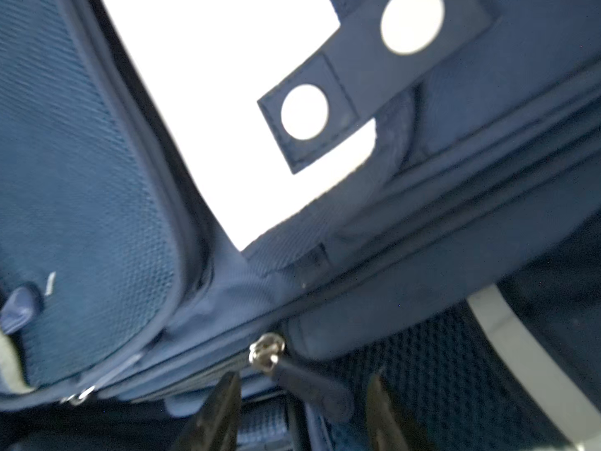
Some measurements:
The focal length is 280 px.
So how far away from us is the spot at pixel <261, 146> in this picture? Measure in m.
0.092 m
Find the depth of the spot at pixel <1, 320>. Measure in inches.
4.9 in
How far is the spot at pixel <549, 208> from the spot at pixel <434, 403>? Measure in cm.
6.6 cm
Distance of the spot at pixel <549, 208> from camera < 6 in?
yes
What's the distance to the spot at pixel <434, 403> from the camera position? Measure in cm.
8.8 cm
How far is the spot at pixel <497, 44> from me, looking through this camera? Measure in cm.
7.3 cm
